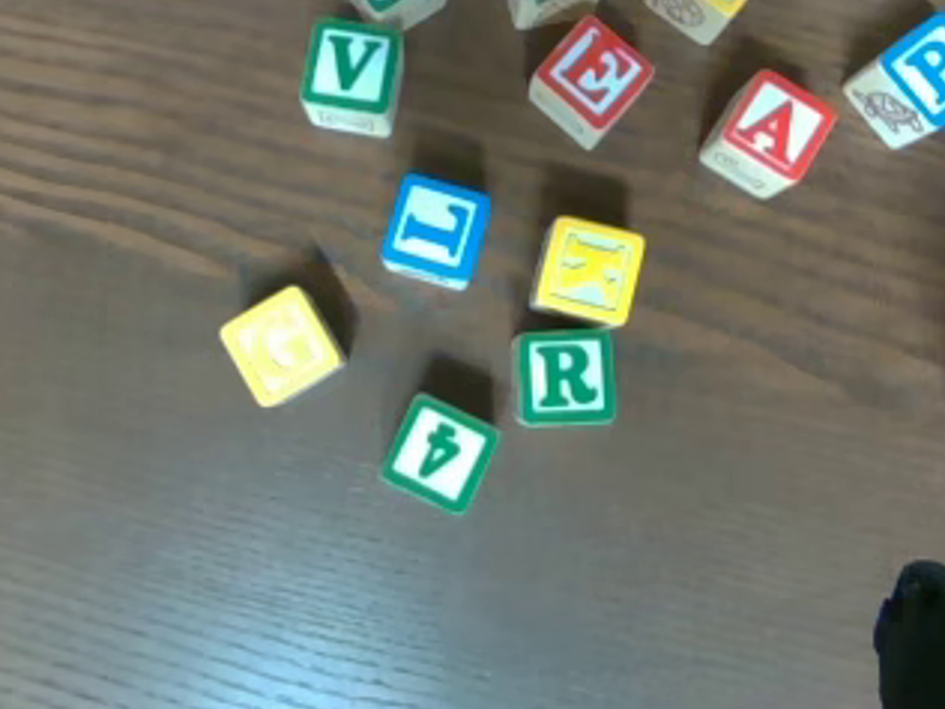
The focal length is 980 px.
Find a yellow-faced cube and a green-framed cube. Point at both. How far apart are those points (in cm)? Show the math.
Yellow-faced cube: pixel (279, 339), depth ~ 31.8 cm
Green-framed cube: pixel (351, 70), depth ~ 32.6 cm
Offset across the image ~ 9.3 cm
Depth offset = 32.6 - 31.8 = 0.8 cm
Straight-line distance = sqrt(offset across the image**2 + depth offset**2) = sqrt(9.3**2 + 0.8**2) = 9.3 cm
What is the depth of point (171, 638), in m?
0.338
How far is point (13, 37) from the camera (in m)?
0.364
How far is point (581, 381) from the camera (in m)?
0.313
